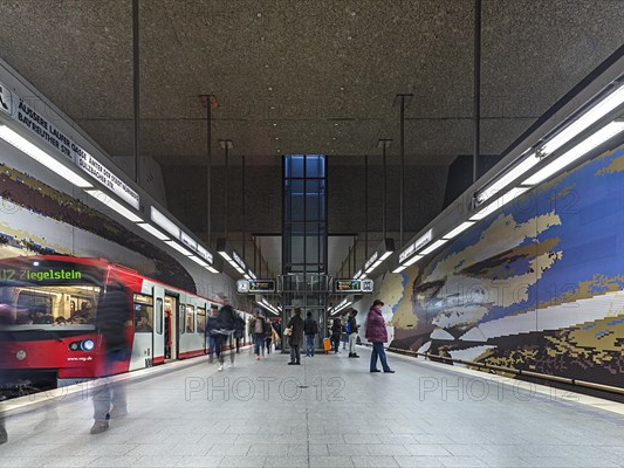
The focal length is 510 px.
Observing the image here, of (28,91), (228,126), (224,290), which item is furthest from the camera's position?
(224,290)

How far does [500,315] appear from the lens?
9565mm

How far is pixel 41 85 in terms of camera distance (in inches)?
295

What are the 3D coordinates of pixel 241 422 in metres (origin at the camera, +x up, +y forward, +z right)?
(-1.84, 4.93, -0.68)

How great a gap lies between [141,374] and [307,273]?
8.94 m

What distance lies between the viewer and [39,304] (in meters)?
7.96

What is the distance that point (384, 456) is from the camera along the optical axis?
3703 mm

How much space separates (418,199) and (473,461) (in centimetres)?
1481

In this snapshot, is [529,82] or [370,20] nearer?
[370,20]

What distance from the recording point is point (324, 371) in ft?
35.1

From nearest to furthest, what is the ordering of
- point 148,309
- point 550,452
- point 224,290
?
point 550,452, point 148,309, point 224,290

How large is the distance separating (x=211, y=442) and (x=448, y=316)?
10.1m

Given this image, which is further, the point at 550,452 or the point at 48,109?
the point at 48,109

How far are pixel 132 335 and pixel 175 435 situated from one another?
21.8ft

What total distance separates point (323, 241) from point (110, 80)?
1096 centimetres

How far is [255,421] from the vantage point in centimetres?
499

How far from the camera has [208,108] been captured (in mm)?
8289

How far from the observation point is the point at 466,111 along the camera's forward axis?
8.71 metres

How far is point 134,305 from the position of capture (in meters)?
10.4

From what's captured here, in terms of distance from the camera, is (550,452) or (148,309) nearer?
(550,452)

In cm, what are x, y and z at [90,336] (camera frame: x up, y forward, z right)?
(-163, 804, -353)

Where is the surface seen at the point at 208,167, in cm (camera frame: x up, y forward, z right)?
(125, 960, -195)

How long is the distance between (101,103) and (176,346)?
7957mm
